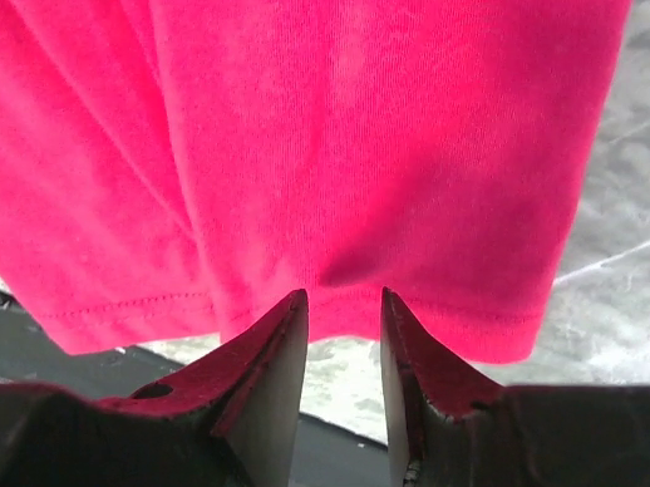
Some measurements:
Between the spot at pixel (123,30) and the spot at pixel (313,227), the nearer to the camera turns out to be the spot at pixel (123,30).
In camera coordinates, the spot at pixel (156,87) has a depth of 13.6 centimeters.
From where the picture was taken, the spot at pixel (261,275) is about 16.5 centimeters away.
From the spot at pixel (123,30) to the spot at pixel (30,170) it is 6.1 centimeters.
The camera depth at the spot at pixel (30,170) is 16.1 centimeters.
The Euclidean distance from the spot at pixel (205,83) to the spot at pixel (313,227) measures 5.0 centimeters.
In this photo, of the spot at pixel (205,83) and the spot at pixel (552,399), the more distant one is the spot at pixel (205,83).
